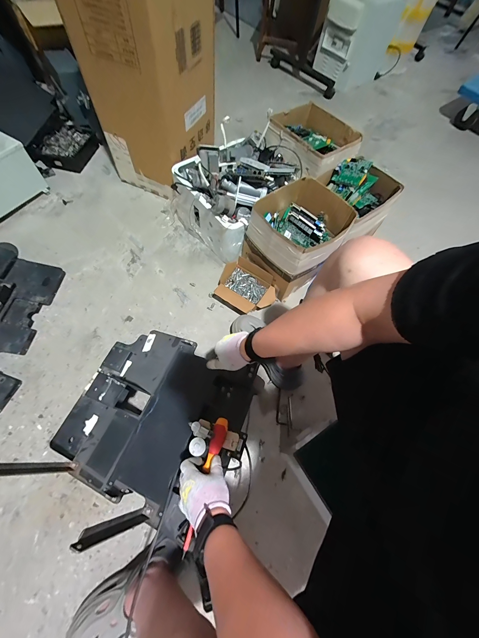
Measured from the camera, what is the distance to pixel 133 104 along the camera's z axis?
0.846 metres

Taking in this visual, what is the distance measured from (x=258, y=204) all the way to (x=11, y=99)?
119.3 centimetres

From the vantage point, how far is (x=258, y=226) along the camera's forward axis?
0.815 m

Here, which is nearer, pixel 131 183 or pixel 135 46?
pixel 135 46

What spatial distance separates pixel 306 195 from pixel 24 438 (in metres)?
1.178

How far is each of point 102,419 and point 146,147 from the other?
3.226 ft

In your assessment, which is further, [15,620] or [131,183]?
[131,183]

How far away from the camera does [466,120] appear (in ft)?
4.810

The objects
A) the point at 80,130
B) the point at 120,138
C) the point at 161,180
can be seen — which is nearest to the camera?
the point at 120,138

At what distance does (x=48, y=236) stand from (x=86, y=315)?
41.6 cm

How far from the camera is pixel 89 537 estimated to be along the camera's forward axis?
0.394m

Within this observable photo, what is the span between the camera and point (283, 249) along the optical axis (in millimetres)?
787

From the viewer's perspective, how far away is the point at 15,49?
1.210m

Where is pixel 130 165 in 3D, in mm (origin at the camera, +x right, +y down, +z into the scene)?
(-456, -647, 1054)

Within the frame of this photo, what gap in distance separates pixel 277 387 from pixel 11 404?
2.699 feet

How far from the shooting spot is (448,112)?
149.8cm

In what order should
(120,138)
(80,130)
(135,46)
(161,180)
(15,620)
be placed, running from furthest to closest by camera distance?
(80,130), (161,180), (120,138), (135,46), (15,620)

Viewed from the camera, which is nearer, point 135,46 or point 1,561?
point 1,561

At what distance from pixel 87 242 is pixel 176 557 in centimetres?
109.6

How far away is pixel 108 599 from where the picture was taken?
547mm

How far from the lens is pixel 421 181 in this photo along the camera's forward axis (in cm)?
126.7

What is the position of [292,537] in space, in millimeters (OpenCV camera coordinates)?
(136, 560, 644)

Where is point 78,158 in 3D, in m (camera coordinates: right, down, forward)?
(-0.735, -0.733, 1.145)
